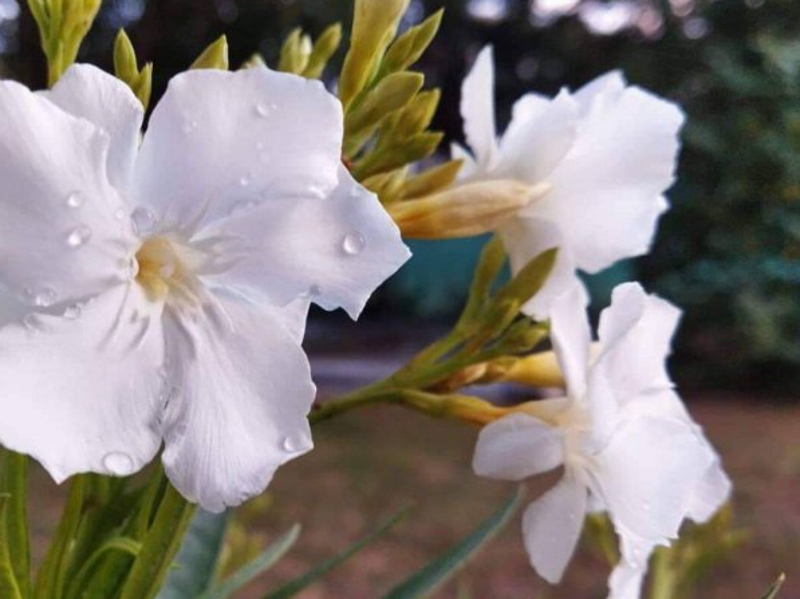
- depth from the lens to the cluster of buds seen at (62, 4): 0.16 m
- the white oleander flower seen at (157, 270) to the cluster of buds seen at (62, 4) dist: 0.04 m
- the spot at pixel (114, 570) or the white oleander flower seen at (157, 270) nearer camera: the white oleander flower seen at (157, 270)
